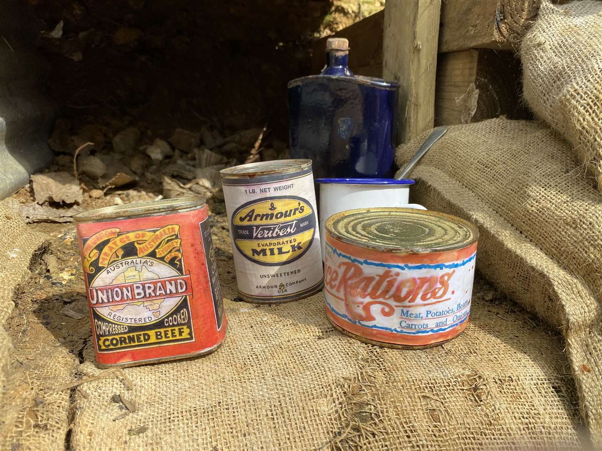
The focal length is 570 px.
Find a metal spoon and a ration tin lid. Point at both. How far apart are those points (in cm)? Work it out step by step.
Metal spoon: pixel (421, 151), depth ≈ 55.1 cm
Ration tin lid: pixel (401, 230), depth ≈ 43.6 cm
Gap across the image ≈ 8.4 cm
Depth gap = 55.1 - 43.6 = 11.5 cm
Total distance = sqrt(gap across the image^2 + depth gap^2) = sqrt(8.4^2 + 11.5^2) = 14.2 cm
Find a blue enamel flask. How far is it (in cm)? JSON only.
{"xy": [343, 120], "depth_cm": 55.8}
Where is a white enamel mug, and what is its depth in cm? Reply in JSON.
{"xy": [360, 196], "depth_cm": 50.3}
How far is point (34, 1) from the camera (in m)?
0.671
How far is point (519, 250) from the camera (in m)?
0.435
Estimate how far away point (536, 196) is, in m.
0.439
